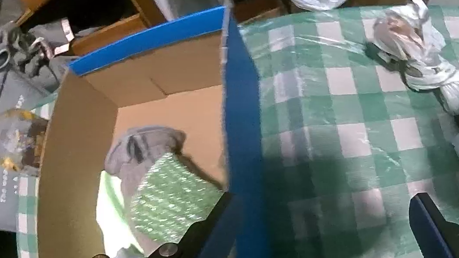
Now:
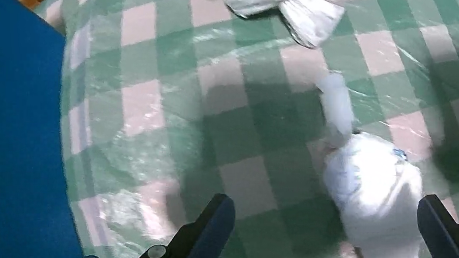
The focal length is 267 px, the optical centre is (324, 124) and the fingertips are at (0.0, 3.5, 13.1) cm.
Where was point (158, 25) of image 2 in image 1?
[357, 85]
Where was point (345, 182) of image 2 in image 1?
out of view
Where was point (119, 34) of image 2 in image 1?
[327, 85]
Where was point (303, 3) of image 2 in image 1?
[455, 88]
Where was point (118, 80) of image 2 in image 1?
[333, 118]
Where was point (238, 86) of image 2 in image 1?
[416, 134]
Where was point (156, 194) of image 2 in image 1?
[367, 197]
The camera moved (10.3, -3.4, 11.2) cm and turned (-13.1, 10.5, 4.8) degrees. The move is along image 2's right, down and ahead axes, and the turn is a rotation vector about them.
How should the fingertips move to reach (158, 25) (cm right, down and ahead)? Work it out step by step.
In image 1: (357, 85)
Lens distortion: too large to triangulate
Depth ≈ 16.4 cm
Right of the camera ≈ -12.6 cm
Down from the camera ≈ -7.5 cm
Offset = (right, down, depth) - fingertips = (-12.6, -7.5, 16.4) - (0.0, 3.5, 13.1) = (-12.6, -11.0, 3.3) cm
If I closed now, would that point be between the fingertips? no
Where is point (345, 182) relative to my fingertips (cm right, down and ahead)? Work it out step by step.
In image 1: out of view, so can't triangulate
Depth ≈ 13.9 cm
Right of the camera = (x - centre x) · depth / focal length = (345 - 324) · 13.9 / 267 = 1.1 cm
Down from the camera = (y - centre y) · depth / focal length = (182 - 124) · 13.9 / 267 = 3.0 cm
Offset = (right, down, depth) - fingertips = (1.1, 3.0, 13.9) - (0.0, 3.5, 13.1) = (1.1, -0.5, 0.8) cm
If I closed now, would that point be between the fingertips? maybe
